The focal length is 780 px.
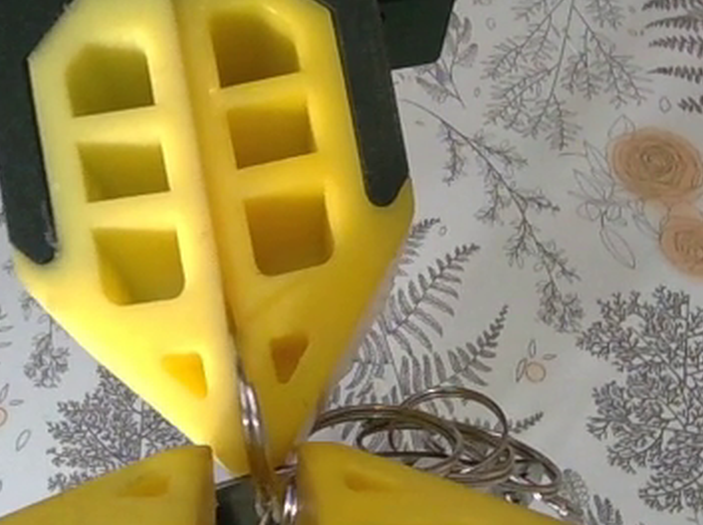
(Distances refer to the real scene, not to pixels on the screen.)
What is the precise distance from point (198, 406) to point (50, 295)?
23 millimetres

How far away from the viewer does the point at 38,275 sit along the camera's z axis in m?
0.09

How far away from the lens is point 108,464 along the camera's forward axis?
280mm

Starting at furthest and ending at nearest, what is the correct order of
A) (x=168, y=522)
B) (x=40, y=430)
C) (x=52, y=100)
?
1. (x=40, y=430)
2. (x=52, y=100)
3. (x=168, y=522)

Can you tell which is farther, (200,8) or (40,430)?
(40,430)

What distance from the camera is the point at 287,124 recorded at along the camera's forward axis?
0.322ft

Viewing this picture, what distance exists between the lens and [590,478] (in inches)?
11.38

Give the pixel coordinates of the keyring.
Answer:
[451, 430]

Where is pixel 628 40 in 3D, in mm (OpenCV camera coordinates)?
(135, -110, 393)

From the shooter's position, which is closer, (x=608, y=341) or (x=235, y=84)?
(x=235, y=84)

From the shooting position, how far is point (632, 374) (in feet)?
1.01

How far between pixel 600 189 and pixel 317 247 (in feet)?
0.89

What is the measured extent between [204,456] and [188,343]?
0.01 meters

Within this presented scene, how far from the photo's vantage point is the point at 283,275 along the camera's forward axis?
96 millimetres

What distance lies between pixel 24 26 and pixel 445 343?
239 millimetres

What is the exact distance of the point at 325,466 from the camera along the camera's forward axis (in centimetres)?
8.5

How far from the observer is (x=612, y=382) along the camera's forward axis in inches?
12.05

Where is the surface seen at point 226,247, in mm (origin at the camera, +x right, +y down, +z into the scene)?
(-15, -2, 94)
